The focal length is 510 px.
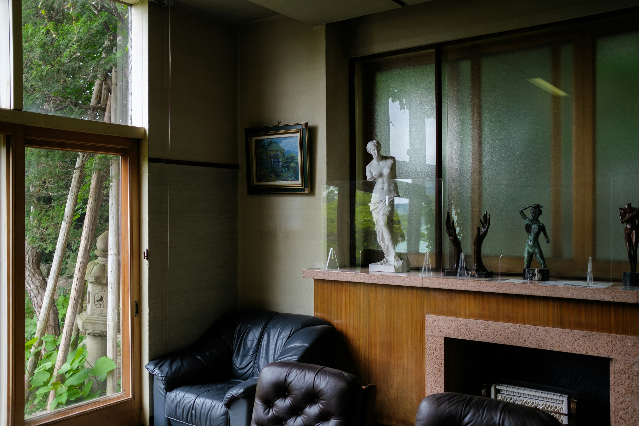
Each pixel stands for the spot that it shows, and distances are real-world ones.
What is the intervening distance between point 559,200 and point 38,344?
11.7 ft

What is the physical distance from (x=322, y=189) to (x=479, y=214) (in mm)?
1224

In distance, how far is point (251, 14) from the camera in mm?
4375

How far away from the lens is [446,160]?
3.91 metres

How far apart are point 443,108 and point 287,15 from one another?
53.3 inches

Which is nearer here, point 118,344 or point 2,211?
point 2,211

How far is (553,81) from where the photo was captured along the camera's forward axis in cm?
351

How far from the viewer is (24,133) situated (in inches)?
127

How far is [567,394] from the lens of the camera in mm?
3295

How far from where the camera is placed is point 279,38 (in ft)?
14.4

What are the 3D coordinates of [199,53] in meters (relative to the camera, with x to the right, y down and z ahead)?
(-1.00, -1.33, 4.29)

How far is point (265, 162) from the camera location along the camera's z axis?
4.42 meters

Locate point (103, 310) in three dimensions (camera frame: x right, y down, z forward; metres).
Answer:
(-1.56, 0.71, 3.70)

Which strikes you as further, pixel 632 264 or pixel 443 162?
pixel 443 162

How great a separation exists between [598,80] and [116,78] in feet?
11.0

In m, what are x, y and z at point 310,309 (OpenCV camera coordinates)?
(-0.07, 0.78, 4.17)

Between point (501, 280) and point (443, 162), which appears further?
point (443, 162)

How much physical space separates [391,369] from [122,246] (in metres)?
2.16

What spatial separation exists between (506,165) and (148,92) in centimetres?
269

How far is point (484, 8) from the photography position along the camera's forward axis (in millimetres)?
3688

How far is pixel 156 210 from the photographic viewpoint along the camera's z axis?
3893 mm
